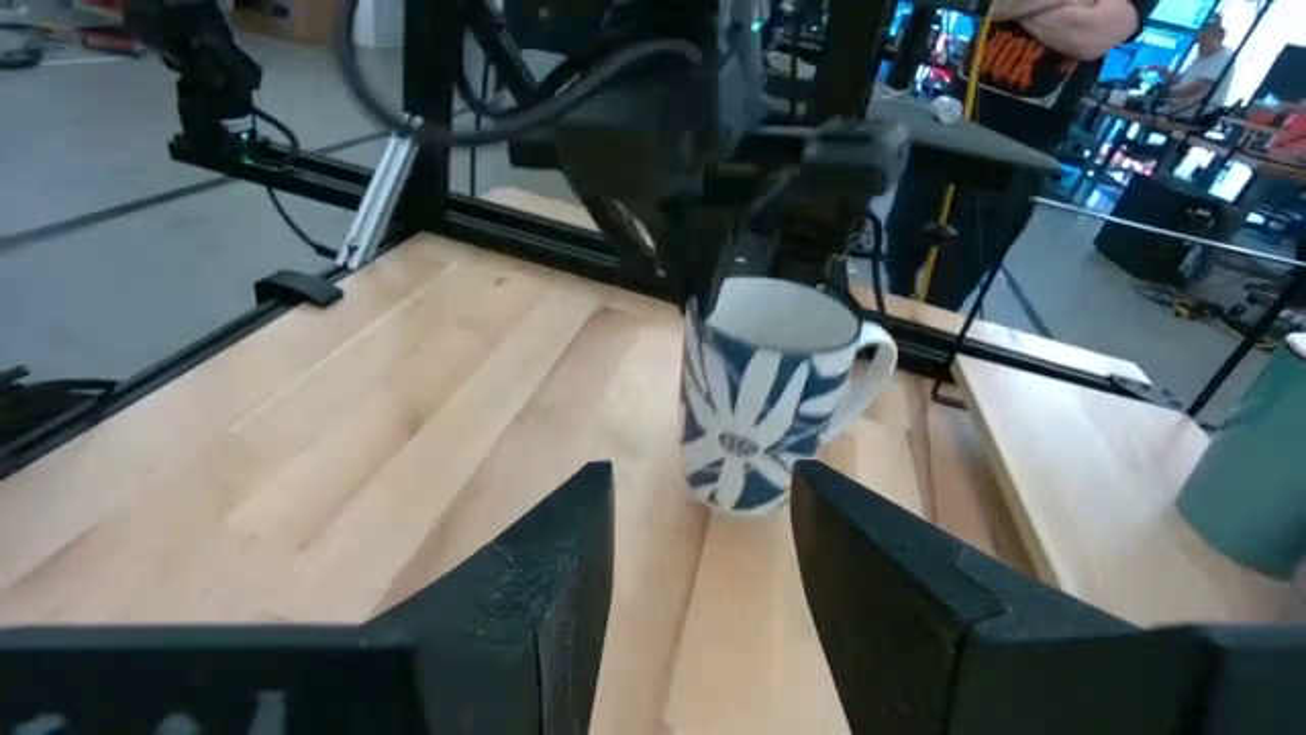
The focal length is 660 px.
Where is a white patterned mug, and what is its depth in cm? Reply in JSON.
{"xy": [778, 395], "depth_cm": 31.6}
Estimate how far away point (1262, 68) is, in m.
3.510
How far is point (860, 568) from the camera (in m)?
0.079
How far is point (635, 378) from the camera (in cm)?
50.2
